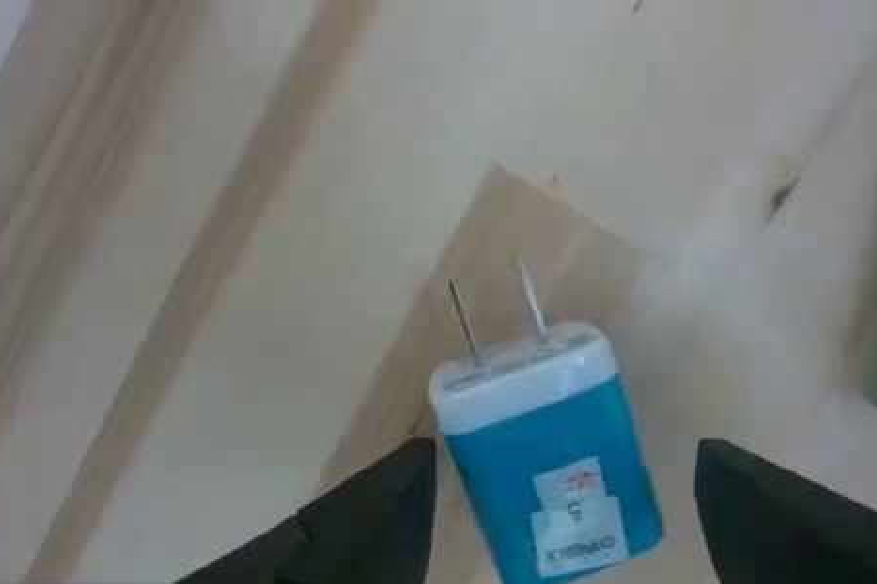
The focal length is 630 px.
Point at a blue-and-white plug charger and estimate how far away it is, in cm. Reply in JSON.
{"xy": [542, 472], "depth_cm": 10.3}
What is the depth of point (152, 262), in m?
0.124
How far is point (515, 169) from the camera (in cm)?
12.8
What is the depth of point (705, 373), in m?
0.139
